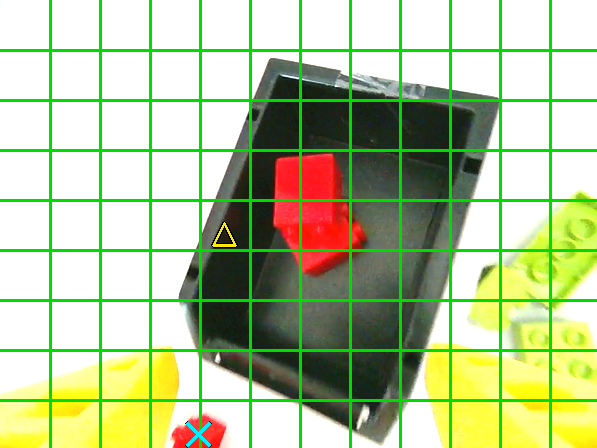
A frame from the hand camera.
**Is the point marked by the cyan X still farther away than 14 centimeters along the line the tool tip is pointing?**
No

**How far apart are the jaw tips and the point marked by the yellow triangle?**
About 11.6 centimeters

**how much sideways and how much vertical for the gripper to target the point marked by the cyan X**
Left 6.2 centimeters / down 14.9 centimeters

